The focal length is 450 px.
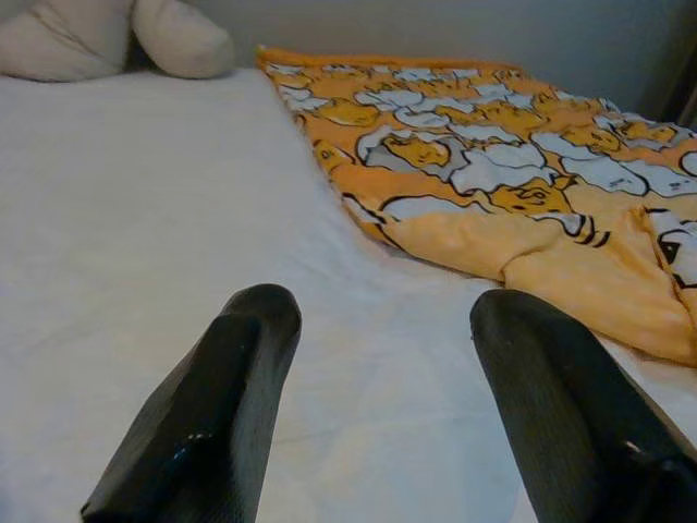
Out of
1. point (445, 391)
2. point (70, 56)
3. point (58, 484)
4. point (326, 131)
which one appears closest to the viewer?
point (58, 484)

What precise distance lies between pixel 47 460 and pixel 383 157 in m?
0.520

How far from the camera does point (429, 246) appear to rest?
439 millimetres

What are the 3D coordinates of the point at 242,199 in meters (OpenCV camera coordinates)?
(-0.130, -0.075, 0.531)

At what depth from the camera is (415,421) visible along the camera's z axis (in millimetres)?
289

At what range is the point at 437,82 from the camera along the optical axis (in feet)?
3.571

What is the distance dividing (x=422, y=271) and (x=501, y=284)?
74 mm

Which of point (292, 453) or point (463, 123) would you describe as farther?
point (463, 123)

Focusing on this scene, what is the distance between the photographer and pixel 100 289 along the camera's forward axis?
0.376 m

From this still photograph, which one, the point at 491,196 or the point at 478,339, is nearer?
the point at 478,339

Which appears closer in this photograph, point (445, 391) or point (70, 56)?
point (445, 391)

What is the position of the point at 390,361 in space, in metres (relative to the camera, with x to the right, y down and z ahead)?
(0.029, 0.073, 0.330)

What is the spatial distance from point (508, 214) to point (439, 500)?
31.2 cm

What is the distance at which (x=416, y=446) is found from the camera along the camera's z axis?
0.274m

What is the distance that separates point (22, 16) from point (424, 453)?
3.645 ft

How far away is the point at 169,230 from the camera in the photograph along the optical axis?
463mm

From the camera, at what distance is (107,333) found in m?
0.334

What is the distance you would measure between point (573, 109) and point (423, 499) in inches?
37.74

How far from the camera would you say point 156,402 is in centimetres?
6.6

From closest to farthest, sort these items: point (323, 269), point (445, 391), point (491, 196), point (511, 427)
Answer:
point (511, 427) → point (445, 391) → point (323, 269) → point (491, 196)

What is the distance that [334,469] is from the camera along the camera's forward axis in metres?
0.257

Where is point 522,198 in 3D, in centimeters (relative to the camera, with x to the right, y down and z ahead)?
(21.6, -8.1, 56.2)

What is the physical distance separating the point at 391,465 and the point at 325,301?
156 millimetres
